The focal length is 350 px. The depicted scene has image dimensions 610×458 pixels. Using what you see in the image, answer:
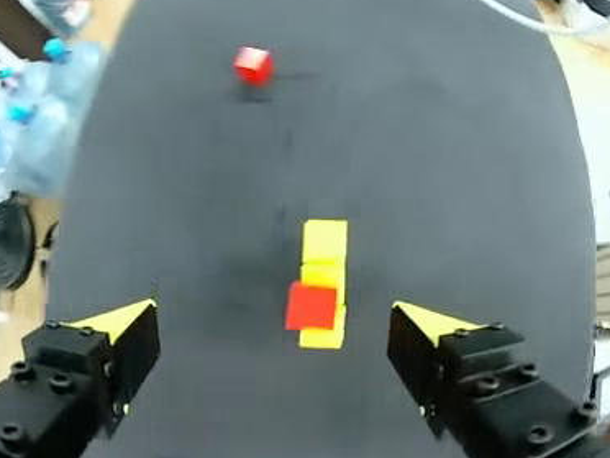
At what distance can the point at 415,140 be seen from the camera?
356mm

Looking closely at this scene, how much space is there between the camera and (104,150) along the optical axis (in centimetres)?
38.8

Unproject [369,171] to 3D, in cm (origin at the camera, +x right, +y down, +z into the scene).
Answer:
(6.8, -5.9, 35.4)

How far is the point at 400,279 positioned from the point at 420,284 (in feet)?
0.069

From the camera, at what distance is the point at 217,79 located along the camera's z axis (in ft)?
1.288

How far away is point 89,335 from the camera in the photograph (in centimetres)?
7.5

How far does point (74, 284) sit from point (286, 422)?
11.62 inches

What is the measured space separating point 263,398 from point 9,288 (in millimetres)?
1007

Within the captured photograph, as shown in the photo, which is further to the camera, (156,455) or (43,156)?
(43,156)

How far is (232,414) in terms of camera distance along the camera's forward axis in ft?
1.045

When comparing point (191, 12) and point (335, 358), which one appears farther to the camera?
point (191, 12)

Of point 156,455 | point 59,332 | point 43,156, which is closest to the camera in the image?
point 59,332

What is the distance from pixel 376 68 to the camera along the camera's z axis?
1.237 feet

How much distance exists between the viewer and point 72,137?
939 mm

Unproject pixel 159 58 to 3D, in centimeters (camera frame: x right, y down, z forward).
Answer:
(-20.2, -23.5, 41.0)

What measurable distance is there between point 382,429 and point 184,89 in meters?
0.456

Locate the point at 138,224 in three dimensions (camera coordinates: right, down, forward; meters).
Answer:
(-0.190, -0.002, 0.365)

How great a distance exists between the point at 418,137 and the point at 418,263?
0.136 m

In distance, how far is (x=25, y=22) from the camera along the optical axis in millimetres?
1035

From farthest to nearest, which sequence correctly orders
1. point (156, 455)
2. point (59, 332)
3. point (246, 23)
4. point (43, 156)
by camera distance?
point (43, 156)
point (246, 23)
point (156, 455)
point (59, 332)

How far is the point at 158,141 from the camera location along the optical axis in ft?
1.256

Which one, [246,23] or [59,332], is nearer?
[59,332]

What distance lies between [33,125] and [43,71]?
0.985ft
